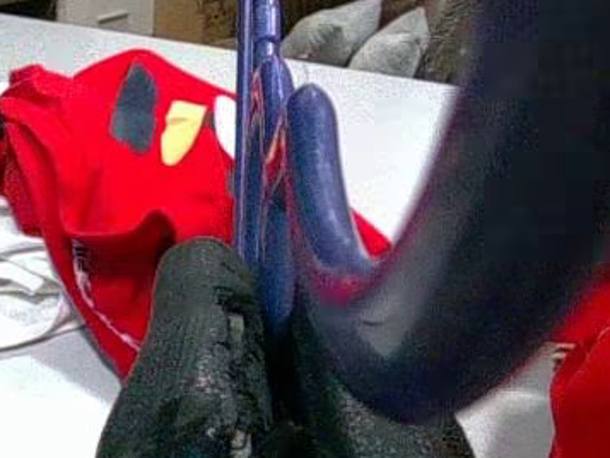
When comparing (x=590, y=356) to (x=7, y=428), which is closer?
(x=590, y=356)

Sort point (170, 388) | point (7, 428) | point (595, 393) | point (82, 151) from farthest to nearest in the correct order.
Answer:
point (82, 151)
point (7, 428)
point (595, 393)
point (170, 388)

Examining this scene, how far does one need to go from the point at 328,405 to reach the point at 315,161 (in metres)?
0.025

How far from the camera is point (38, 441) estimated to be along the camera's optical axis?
0.861 feet

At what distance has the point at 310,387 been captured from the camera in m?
0.069

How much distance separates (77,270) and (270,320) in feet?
0.791

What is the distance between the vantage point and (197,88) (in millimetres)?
415

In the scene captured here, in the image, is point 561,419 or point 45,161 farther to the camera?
point 45,161

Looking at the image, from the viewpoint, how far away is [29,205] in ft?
1.122

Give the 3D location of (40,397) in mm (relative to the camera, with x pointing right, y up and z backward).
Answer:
(-112, -72, -282)

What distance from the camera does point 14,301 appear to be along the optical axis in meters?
0.320

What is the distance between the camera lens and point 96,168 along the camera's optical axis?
32.4cm

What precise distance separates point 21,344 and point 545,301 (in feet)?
0.947

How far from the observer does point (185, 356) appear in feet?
0.215

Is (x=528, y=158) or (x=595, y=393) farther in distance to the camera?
(x=595, y=393)

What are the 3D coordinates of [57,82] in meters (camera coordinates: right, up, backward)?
(-0.148, 0.087, -0.399)

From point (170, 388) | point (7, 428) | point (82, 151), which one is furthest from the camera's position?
point (82, 151)

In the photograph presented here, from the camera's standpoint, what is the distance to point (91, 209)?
1.018 feet

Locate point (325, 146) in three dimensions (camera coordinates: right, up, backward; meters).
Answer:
(0.002, 0.009, -0.078)

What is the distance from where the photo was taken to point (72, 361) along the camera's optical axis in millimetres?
305

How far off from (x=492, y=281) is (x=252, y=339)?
0.079 ft
